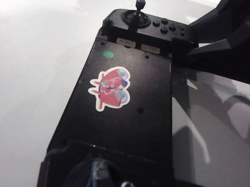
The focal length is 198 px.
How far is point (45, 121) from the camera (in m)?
0.162
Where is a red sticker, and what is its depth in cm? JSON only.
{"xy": [111, 88], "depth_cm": 16.0}
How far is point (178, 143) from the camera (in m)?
0.174
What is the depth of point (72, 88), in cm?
18.9
